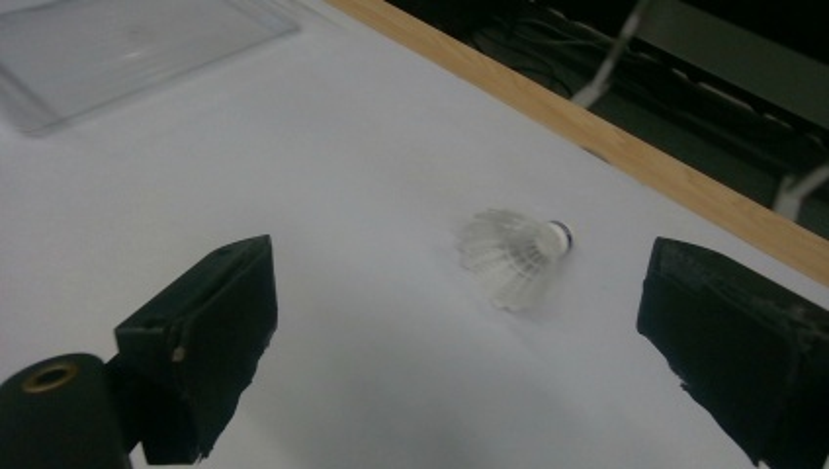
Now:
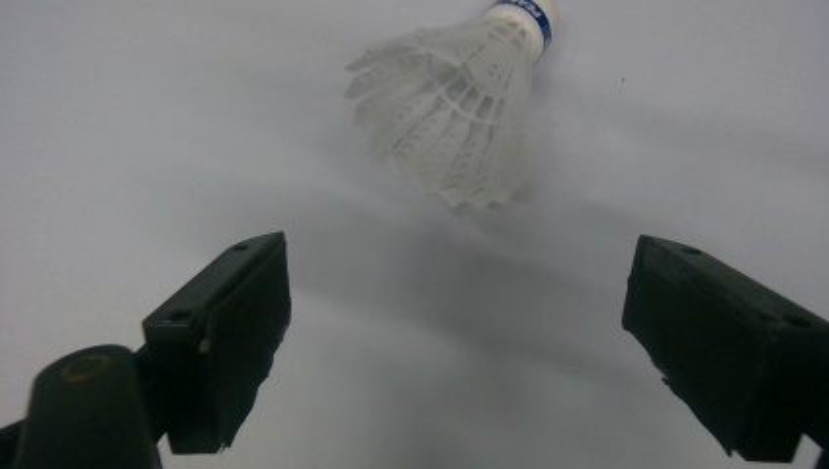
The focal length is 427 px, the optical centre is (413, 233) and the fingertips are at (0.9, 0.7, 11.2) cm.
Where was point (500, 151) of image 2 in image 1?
[531, 291]
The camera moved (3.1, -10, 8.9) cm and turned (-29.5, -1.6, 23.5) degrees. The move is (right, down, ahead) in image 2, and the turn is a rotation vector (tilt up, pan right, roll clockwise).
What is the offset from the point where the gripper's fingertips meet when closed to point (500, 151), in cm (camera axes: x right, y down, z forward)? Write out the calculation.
Same point in image 1: (531, 291)
Lens distortion: small
With the camera's turn undone = (531, 291) rotated by (29.5, 1.6, -23.5) degrees = (522, 5)
Parallax in y = 5 − 151 = -146 px
Pixels from centre = 5 − 233 = -228 px
Depth = (focal length × move down − pixels from centre × move ahead) ÷ parallax = (427 × (-10) − (-228) × 8.9) ÷ (-146) = (-4270 − (-2029.2)) ÷ (-146) = -2240.8 ÷ (-146) = 15.3 cm
Right of the camera = (x − centre x) × depth ÷ focal length = (500 − 413) × 15.3 ÷ 427 = 3.1 cm
Down from the camera = (y − centre y) × depth ÷ focal length = (151 − 233) × 15.3 ÷ 427 = -2.9 cm
From the fingertips = (right, down, depth) − fingertips = (3.1, -2.9, 15.3) − (0.9, 0.7, 11.2) = (2.2, -3.6, 4.1) cm
Between the fingers? no
